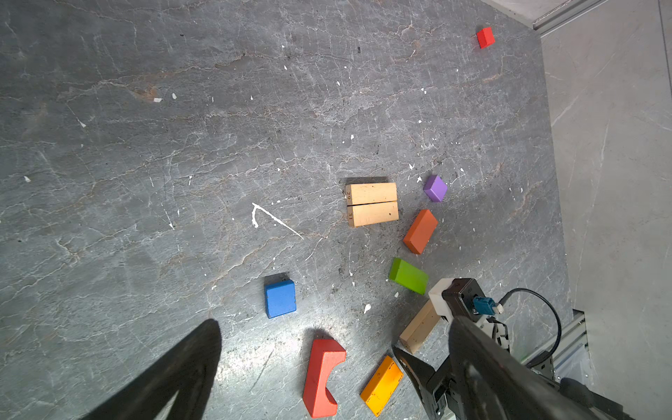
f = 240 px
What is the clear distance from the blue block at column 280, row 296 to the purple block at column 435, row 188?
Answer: 24.1 centimeters
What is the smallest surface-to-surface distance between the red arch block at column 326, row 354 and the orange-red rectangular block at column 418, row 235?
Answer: 15.6 centimeters
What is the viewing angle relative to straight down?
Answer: 28°
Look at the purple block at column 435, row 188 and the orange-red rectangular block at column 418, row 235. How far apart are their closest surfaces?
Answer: 2.4 centimeters
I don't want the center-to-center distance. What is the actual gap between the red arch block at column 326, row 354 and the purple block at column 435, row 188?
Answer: 23.9 centimeters
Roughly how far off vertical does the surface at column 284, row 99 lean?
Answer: 90°
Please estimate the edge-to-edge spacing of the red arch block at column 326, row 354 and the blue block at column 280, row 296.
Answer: 4.6 centimeters
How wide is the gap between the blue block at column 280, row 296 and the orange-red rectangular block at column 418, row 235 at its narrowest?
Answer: 17.4 centimeters
